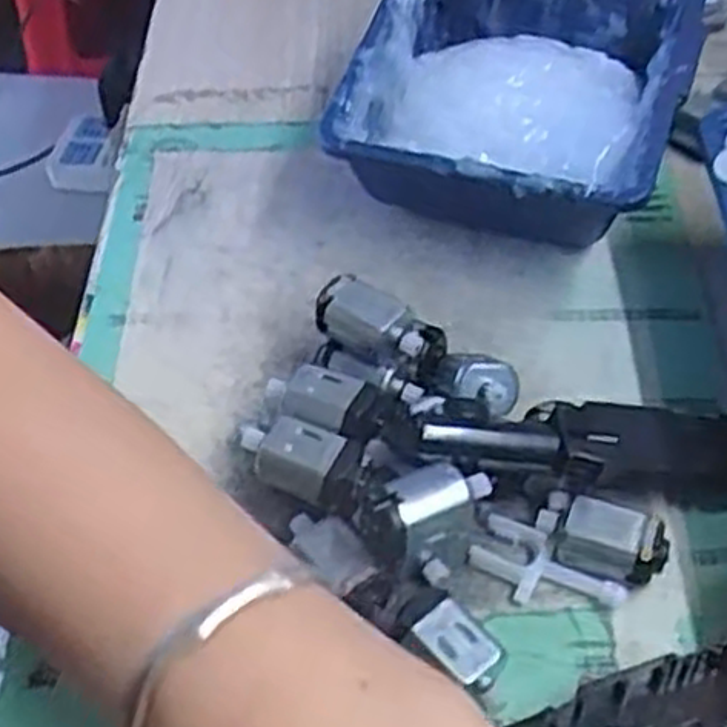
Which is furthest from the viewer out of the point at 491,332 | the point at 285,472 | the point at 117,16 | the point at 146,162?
the point at 117,16

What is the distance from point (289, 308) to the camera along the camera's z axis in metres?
0.36

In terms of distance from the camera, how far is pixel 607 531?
284 mm

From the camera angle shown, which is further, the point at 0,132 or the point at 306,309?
the point at 0,132

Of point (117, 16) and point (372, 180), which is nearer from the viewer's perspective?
point (372, 180)

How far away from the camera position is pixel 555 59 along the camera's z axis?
0.40 m

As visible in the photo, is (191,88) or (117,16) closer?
(191,88)

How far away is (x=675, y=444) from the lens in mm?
294

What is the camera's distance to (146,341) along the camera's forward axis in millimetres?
352

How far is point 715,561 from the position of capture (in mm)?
292

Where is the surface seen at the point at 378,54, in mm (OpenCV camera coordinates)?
(5, -110, 386)

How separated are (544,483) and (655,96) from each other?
5.87 inches

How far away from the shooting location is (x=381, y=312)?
1.015 feet

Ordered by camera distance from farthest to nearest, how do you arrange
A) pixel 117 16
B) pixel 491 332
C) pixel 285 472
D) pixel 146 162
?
pixel 117 16, pixel 146 162, pixel 491 332, pixel 285 472

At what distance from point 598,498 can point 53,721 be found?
0.15 metres

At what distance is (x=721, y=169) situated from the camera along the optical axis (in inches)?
12.94

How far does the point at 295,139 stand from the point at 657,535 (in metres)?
0.22

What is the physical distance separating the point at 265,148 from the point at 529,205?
0.399 feet

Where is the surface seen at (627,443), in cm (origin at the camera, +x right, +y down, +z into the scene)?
(7.1, 2.1, 28.9)

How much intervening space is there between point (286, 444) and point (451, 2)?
0.23 m

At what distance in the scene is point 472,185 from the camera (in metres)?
0.35

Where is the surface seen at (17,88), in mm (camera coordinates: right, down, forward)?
(-367, -292, 1132)
